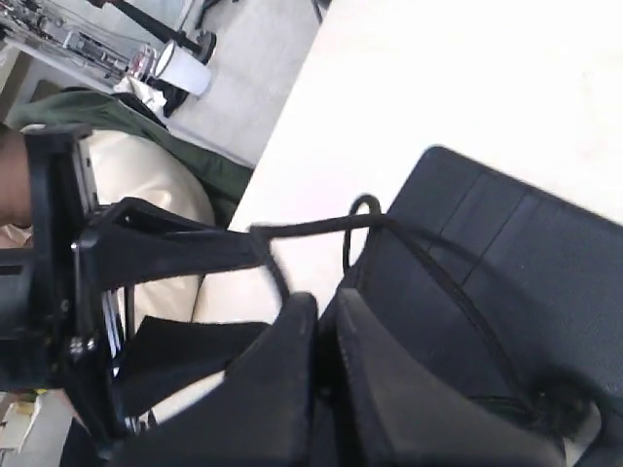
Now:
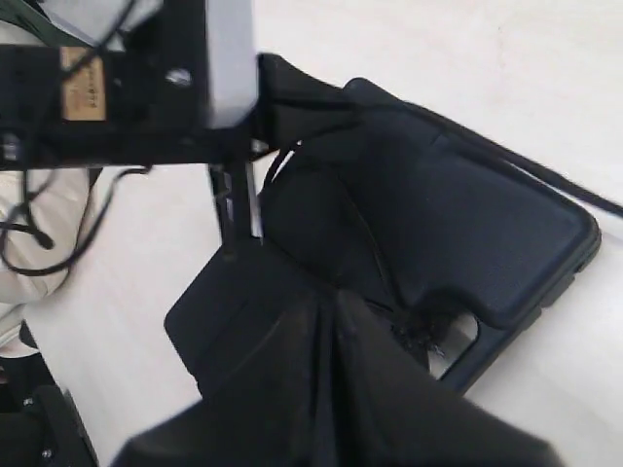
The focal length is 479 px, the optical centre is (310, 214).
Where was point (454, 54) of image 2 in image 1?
[536, 112]
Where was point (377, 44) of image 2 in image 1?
[454, 113]
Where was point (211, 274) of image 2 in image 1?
hidden
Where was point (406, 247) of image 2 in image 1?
[501, 322]
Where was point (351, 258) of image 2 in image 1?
[442, 336]
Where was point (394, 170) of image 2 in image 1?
[480, 238]
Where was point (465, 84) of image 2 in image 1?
[553, 140]
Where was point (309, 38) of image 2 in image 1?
[387, 116]
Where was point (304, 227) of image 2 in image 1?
[390, 304]
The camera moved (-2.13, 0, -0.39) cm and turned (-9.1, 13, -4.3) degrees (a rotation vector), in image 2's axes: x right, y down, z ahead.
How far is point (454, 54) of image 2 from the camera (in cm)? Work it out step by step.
Match in image 1: (536, 112)
Lens distortion: small
Without the rotation = (536, 112) rotated by (9.1, -13, 4.3) degrees = (430, 53)
Parallax in x = 430 - 454 = -24 px
Pixels from centre = 430 - 310 = 120 px
Depth = (focal length · move right - pixels from centre · move ahead) / parallax = (479 · (-2.13) - 120 · (-0.39)) / (-24) = (-1020.27 - (-46.8)) / (-24) = -973.47 / (-24) = 40.6 cm
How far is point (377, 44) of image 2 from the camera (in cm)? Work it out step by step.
Match in image 1: (454, 113)
Lens distortion: small
Without the rotation = (454, 113) rotated by (9.1, -13, 4.3) degrees = (355, 43)
Parallax in x = 355 - 377 = -22 px
Pixels from centre = 355 - 310 = 45 px
Depth = (focal length · move right - pixels from centre · move ahead) / parallax = (479 · (-2.13) - 45 · (-0.39)) / (-22) = (-1020.27 - (-17.55)) / (-22) = -1002.72 / (-22) = 45.6 cm
